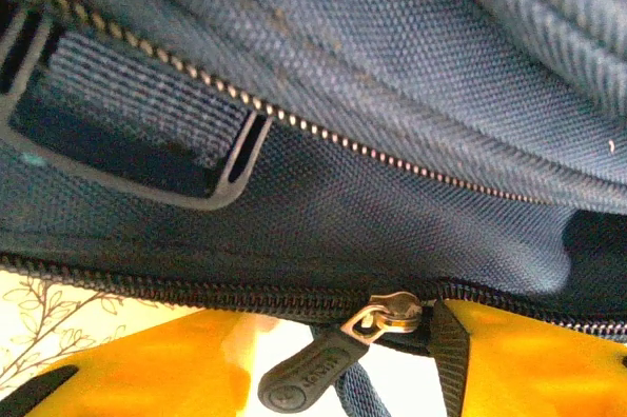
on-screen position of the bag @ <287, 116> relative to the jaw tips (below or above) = above
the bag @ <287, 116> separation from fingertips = 6 cm
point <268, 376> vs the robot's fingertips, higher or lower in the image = lower
